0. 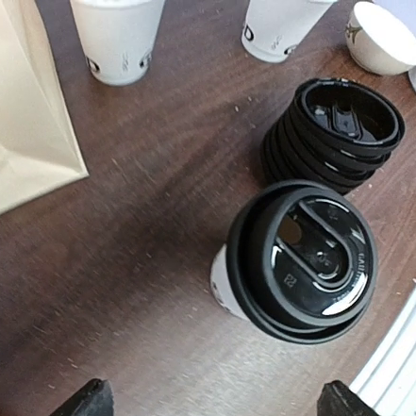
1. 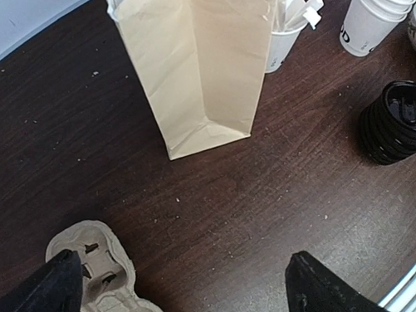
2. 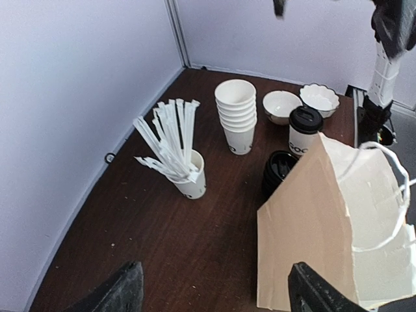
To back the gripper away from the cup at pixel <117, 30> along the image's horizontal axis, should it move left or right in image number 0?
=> right
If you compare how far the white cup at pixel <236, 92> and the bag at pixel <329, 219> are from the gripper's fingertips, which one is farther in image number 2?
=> white cup
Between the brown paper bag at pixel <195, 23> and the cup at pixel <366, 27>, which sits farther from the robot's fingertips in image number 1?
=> cup
